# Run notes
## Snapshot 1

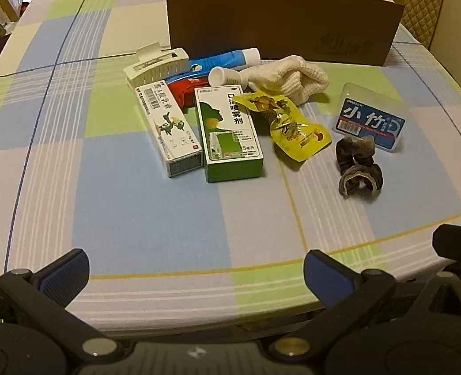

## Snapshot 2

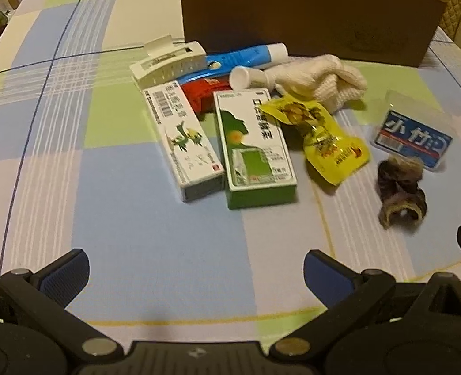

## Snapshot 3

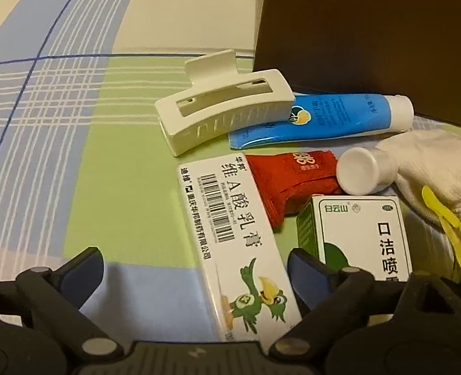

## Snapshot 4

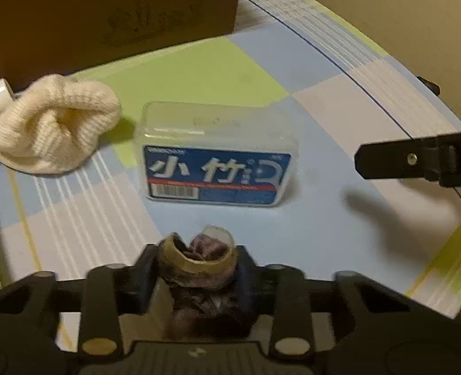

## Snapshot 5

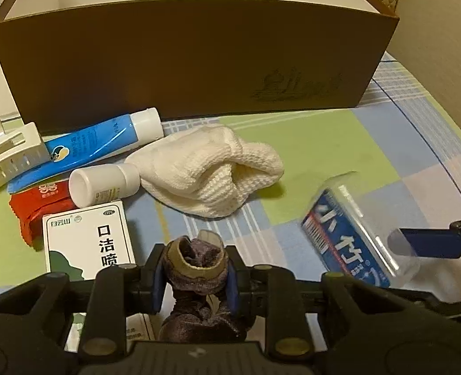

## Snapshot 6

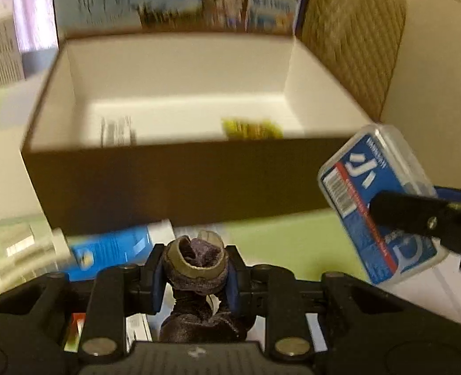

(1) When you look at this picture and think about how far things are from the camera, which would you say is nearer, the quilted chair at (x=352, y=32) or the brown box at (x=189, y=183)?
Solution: brown box
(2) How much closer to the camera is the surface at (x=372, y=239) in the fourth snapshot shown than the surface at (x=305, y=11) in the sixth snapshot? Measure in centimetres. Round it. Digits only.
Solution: 47
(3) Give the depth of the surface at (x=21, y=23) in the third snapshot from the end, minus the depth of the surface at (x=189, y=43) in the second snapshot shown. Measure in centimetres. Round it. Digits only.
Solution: -17
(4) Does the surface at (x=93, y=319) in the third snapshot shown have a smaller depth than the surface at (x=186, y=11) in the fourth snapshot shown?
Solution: Yes.
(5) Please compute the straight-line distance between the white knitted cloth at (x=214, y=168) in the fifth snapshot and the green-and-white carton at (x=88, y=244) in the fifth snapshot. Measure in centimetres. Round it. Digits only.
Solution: 9
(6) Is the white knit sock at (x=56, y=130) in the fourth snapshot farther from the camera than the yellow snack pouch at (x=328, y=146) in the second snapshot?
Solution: No.
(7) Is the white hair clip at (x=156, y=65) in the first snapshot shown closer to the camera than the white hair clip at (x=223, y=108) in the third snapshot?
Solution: No.
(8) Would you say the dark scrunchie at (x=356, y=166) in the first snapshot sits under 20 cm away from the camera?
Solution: No.
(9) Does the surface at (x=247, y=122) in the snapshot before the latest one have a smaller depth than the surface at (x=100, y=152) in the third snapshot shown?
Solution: No.
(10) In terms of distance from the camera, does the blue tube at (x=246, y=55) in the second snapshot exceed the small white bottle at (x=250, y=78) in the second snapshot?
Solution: Yes.
